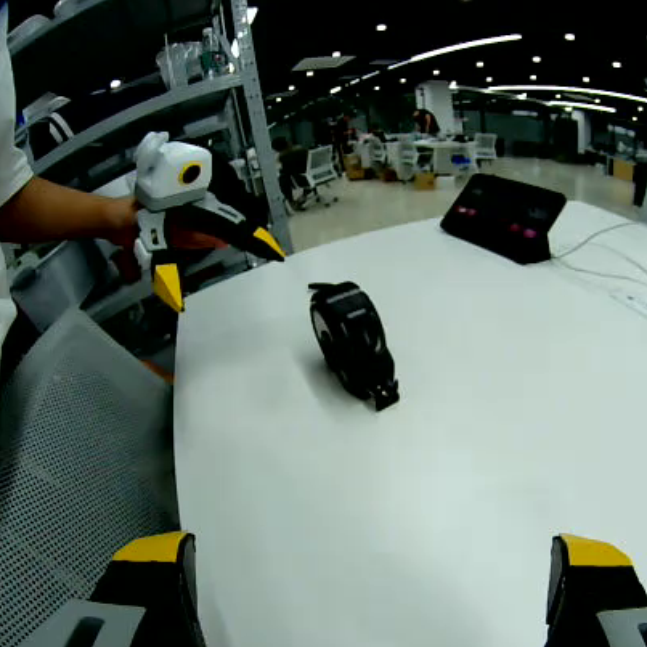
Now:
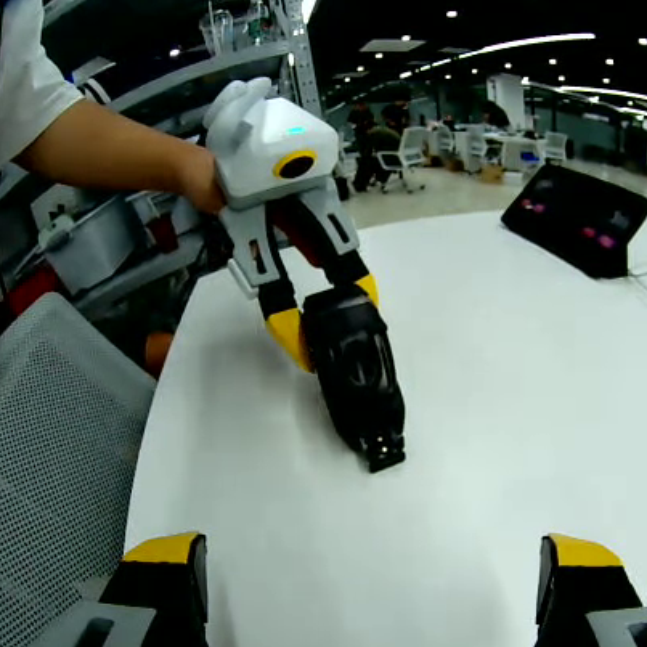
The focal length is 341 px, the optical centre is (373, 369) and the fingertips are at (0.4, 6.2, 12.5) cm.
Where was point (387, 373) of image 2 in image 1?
[380, 339]
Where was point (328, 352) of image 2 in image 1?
[339, 325]
